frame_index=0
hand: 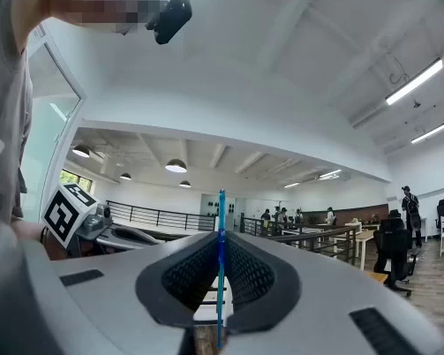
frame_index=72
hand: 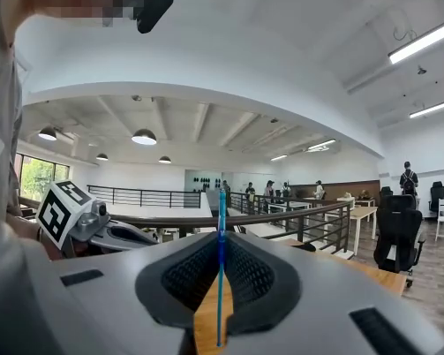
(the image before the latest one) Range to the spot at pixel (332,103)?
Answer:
It's roughly 2.21 metres from the lens.
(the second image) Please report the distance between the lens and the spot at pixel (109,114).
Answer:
The spot at pixel (109,114) sits about 3.39 metres away.
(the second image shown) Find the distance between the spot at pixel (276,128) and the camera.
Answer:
4.48 metres or so.
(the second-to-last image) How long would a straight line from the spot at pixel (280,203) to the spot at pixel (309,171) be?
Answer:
Estimated: 2.18 metres.
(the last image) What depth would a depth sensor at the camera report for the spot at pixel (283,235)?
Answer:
The depth is 1.32 metres.
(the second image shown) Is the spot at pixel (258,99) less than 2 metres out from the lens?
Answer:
Yes
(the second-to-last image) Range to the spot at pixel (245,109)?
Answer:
It's about 1.75 metres away.
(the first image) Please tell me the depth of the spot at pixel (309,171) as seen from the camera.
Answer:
That's 5.45 metres.
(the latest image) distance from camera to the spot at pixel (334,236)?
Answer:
Roughly 2.08 metres.
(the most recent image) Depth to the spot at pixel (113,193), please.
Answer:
Maybe 5.24 metres.
